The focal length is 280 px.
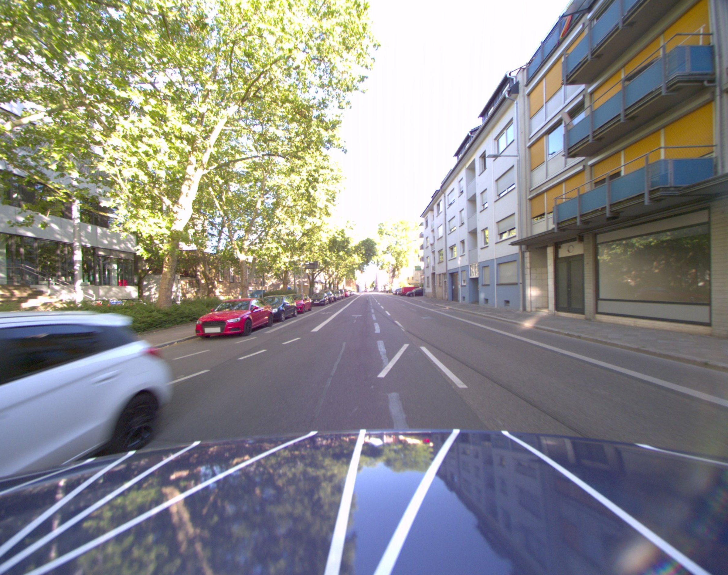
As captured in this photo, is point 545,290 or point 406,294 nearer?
point 545,290

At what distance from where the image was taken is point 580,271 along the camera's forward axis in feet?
37.2

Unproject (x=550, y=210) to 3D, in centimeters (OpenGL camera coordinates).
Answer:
(889, 363, -1322)

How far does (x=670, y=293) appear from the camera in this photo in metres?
10.5

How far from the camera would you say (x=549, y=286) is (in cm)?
1319

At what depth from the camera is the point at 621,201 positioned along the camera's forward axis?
7.89 m

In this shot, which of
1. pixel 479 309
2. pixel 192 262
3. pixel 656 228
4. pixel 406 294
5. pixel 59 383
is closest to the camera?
pixel 59 383

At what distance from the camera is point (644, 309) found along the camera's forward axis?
879cm

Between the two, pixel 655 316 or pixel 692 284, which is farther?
pixel 692 284

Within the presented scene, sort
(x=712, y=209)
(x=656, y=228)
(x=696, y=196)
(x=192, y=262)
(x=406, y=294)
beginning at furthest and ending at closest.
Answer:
(x=406, y=294) → (x=192, y=262) → (x=656, y=228) → (x=712, y=209) → (x=696, y=196)

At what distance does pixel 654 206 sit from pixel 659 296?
5.73m

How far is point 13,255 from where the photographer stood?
67.2 feet

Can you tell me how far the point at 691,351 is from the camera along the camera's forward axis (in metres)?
6.48

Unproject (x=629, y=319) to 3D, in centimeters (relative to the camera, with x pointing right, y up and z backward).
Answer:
(896, -110, -932)

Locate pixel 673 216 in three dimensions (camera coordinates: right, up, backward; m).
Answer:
(8.61, 1.98, -7.73)

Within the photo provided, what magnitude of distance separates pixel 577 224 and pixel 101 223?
105 ft

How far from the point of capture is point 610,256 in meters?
10.5

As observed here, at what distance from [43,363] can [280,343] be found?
21.9 ft

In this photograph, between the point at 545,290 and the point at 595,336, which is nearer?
the point at 595,336

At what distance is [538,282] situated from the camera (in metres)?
14.6

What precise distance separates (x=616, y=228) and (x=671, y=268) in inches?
132

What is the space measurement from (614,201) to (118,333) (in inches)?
458

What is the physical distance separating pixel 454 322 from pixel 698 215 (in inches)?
337
